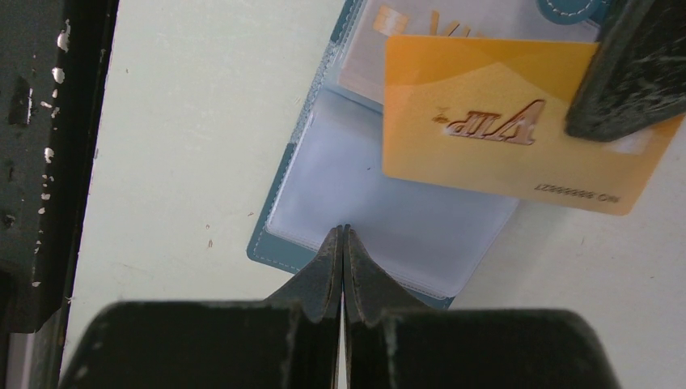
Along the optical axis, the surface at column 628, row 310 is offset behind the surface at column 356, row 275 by 10 cm.
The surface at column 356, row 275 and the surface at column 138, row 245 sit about 12 cm from each other.
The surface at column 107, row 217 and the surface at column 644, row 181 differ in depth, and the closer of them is the surface at column 644, row 181.
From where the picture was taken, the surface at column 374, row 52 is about 13 cm away.
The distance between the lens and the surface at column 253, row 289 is 17 cm.
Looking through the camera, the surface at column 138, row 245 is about 16 cm away.
